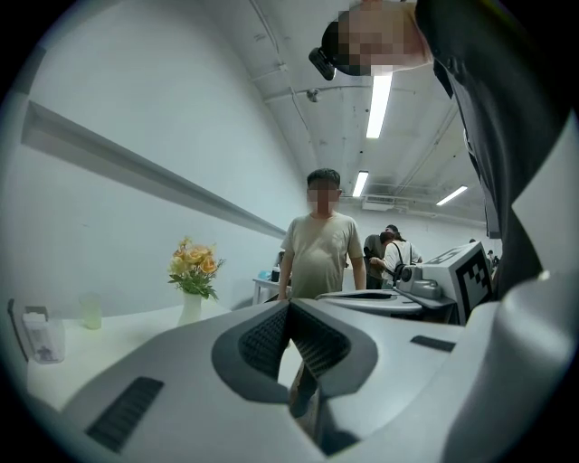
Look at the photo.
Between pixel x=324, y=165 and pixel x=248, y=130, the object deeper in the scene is pixel x=324, y=165.
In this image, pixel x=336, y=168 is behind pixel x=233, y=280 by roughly 1.9 m.
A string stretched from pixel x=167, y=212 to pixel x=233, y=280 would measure 1.0 m.
